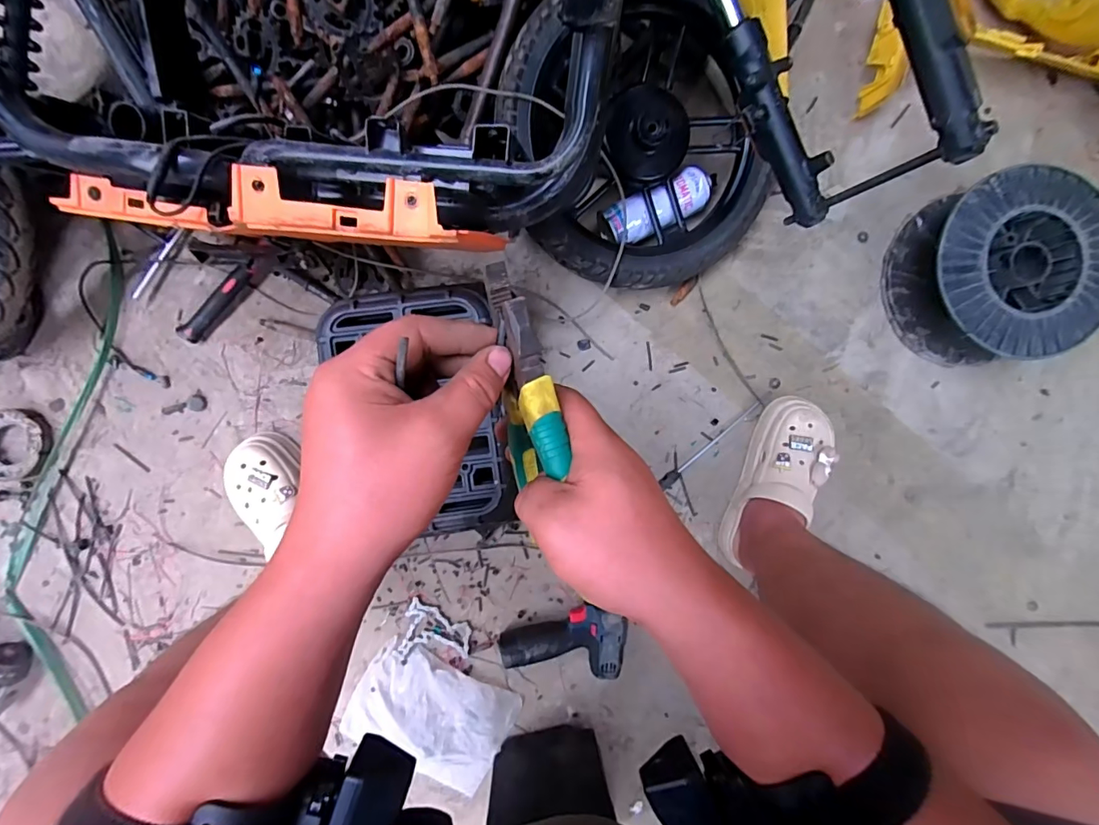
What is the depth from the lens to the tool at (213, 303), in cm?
71.4
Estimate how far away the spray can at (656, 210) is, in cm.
70.7
